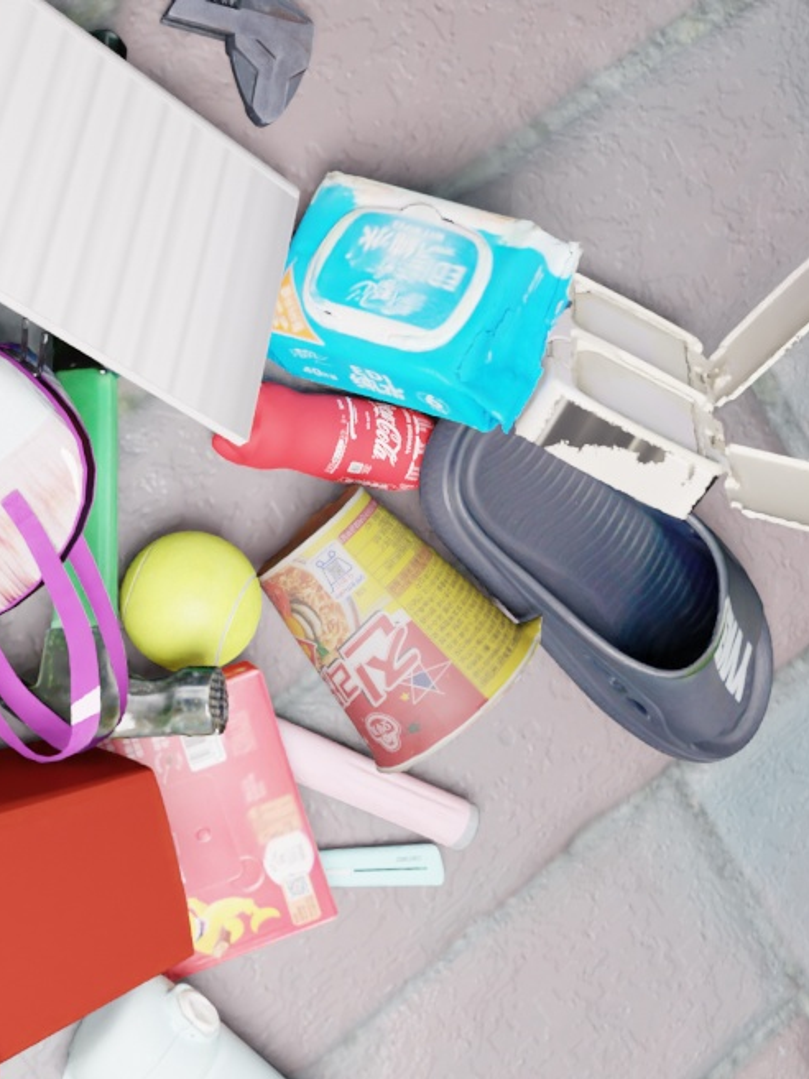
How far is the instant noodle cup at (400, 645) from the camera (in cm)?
71.8
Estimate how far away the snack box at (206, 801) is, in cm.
70.8
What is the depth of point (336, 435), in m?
0.713
